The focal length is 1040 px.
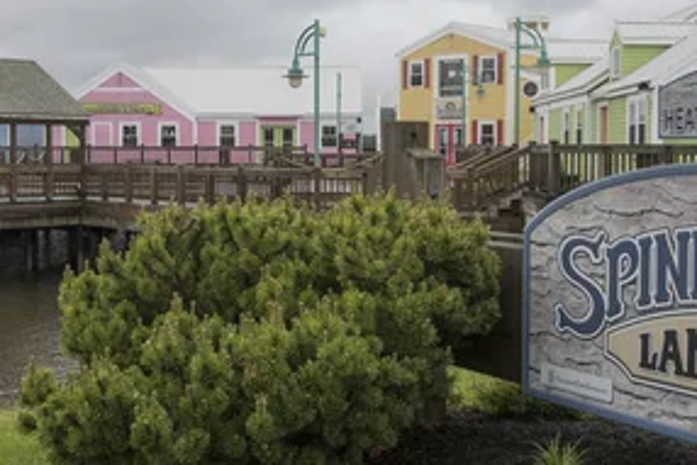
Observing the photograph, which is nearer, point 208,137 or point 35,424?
point 35,424

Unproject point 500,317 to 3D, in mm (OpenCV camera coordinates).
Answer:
(908, 508, 6249)

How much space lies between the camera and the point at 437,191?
8.06m

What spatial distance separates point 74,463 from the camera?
518 centimetres

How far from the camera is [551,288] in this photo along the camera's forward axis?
5.84 meters

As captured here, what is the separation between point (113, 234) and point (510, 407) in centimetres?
2095

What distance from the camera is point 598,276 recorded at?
219 inches

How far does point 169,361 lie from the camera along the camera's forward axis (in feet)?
17.3

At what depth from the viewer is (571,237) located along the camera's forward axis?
5.71m

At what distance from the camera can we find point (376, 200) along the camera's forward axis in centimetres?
688

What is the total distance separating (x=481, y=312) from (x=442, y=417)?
673mm

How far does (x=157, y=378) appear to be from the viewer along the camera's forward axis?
516cm

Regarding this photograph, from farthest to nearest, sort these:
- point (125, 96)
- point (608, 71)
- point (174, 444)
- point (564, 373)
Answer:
point (125, 96)
point (608, 71)
point (564, 373)
point (174, 444)

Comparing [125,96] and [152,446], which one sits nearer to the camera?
[152,446]

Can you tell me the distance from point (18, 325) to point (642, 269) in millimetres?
15281

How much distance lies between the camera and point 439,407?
601cm

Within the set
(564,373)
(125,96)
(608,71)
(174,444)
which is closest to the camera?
(174,444)

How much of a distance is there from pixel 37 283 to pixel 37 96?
6353 mm

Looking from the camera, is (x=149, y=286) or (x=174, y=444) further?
(x=149, y=286)

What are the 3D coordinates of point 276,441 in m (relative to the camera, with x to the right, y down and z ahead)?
(-0.36, 1.03, 5.14)

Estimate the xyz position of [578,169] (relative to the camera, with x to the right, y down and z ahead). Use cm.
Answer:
(465, -128, 2107)

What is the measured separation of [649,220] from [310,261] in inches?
78.4

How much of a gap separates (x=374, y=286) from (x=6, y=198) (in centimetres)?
2116
